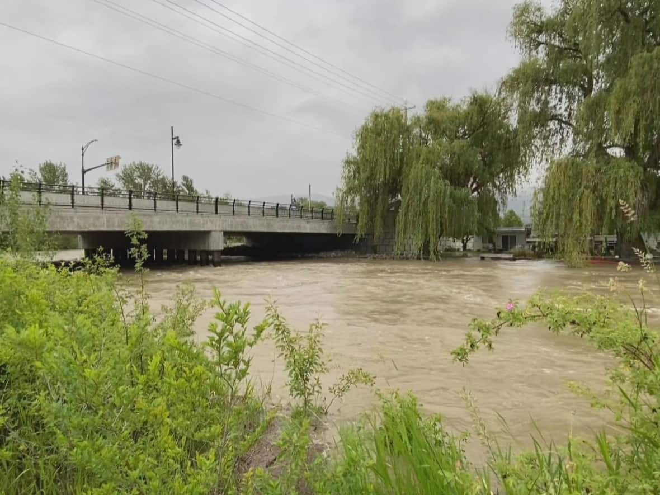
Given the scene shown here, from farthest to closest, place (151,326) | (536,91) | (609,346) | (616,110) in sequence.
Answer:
1. (536,91)
2. (616,110)
3. (151,326)
4. (609,346)

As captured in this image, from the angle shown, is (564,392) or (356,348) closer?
(564,392)

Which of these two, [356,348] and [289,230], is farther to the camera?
[289,230]

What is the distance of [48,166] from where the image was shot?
155ft

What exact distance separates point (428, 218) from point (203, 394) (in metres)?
20.1

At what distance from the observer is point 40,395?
1746 millimetres

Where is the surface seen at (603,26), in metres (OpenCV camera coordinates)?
(10.16, -8.22, 15.53)

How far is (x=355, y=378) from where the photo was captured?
10.9 ft

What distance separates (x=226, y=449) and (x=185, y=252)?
26.7 meters

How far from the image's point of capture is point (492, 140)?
73.4ft

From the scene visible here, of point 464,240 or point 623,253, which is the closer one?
point 623,253

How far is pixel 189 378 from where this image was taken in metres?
1.67

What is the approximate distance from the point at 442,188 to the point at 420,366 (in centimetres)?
1675

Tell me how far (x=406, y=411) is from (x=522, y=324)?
91 cm

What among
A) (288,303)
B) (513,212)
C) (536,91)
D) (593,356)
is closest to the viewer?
(593,356)

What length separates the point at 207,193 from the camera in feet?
188

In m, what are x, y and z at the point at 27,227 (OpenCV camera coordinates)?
(-4.26, -0.28, 5.88)

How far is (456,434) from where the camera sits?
3.31 m

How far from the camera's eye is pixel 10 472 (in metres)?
1.85

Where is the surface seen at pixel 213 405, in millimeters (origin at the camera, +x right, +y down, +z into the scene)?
(-620, 845, 2230)

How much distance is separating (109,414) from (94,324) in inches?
58.2

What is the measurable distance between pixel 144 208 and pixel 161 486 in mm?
22435

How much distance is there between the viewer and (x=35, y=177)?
58.9ft
